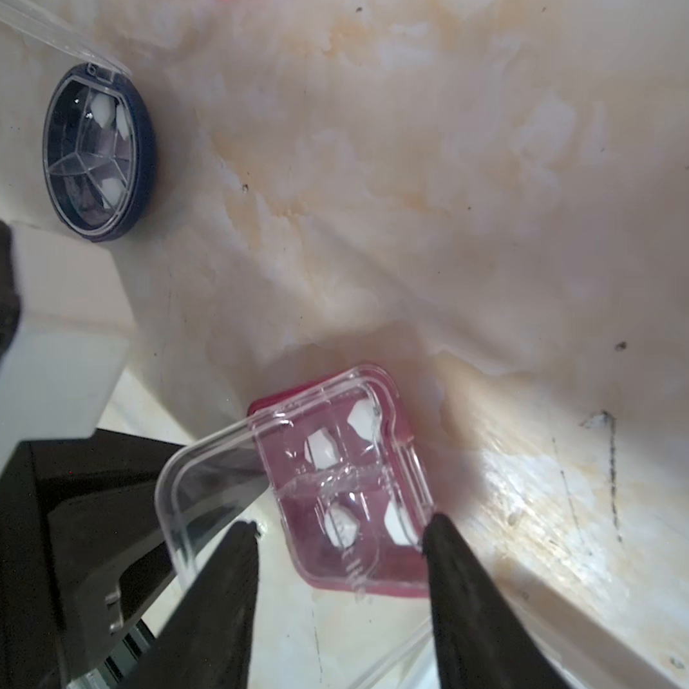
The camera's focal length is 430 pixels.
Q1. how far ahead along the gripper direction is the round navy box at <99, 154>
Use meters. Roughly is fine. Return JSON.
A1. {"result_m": 0.15}

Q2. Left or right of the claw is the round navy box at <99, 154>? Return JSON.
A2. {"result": "left"}

